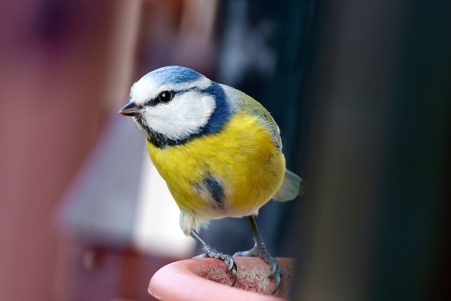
Q1. depth of the bird
Reply in plain English.
A1. Looking through the camera, the bird is about 18.1 cm away.

